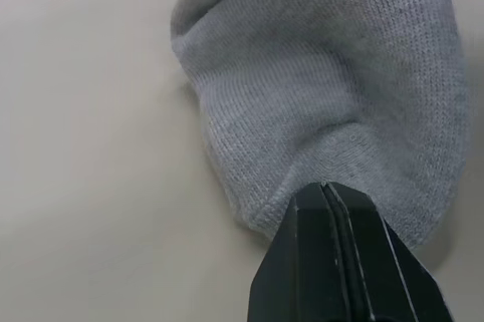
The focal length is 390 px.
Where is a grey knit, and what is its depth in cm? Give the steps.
Location: (317, 49)
Opposite edges: (192, 85), (465, 85)
Apparent size = 465 − 192 = 273 px
Real size ≈ 7.7 cm
Distance from the camera = focal length × real size / apparent size = 390 × 7.7 / 273 = 11.0 cm
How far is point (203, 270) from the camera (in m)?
0.094
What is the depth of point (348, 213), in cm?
7.5
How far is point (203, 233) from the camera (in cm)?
9.9
